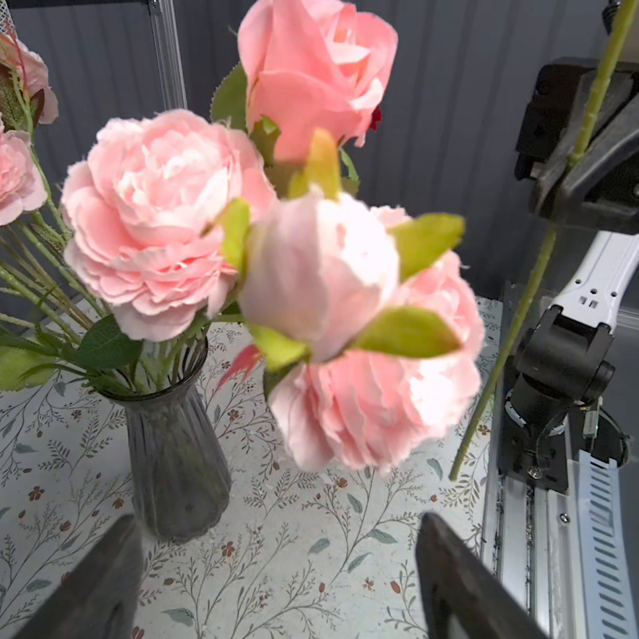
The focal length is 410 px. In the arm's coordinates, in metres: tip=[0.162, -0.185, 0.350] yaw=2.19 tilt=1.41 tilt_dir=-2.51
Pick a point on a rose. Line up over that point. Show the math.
Rose: pixel (165, 170)
Spot straight below the gripper: below the picture
Error right in the picture ≈ -0.031 m
Error up in the picture ≈ 0.071 m
Picture right, in the arm's axes = (cos(yaw), sin(yaw)) = (cos(2.19), sin(2.19)) = (-0.580, 0.814)
Picture up, in the arm's axes = (-sin(yaw), cos(yaw)) = (-0.814, -0.580)
Move = error right · picture right + error up · picture up = -0.031 · (-0.580, 0.814) + 0.071 · (-0.814, -0.580) = (-0.040, -0.066) m
Goal = tip + move = (0.162, -0.185) + (-0.040, -0.066) = (0.122, -0.251) m
Distance to move = √((-0.040)² + (-0.066)²) = 0.077 m
Lined up before the move (within 0.02 m)? 0.077 ≥ 0.02, so no
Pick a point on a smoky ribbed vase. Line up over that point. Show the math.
Smoky ribbed vase: pixel (181, 478)
Spot straight below the gripper: below the picture
Error right in the picture ≈ -0.097 m
Error up in the picture ≈ 0.167 m
Picture right, in the arm's axes = (cos(yaw), sin(yaw)) = (cos(2.19), sin(2.19)) = (-0.580, 0.814)
Picture up, in the arm's axes = (-sin(yaw), cos(yaw)) = (-0.814, -0.580)
Move = error right · picture right + error up · picture up = -0.097 · (-0.580, 0.814) + 0.167 · (-0.814, -0.580) = (-0.080, -0.176) m
Goal = tip + move = (0.162, -0.185) + (-0.080, -0.176) = (0.082, -0.361) m
Distance to move = √((-0.080)² + (-0.176)²) = 0.193 m
Lined up before the move (within 0.02 m)? 0.193 ≥ 0.02, so no
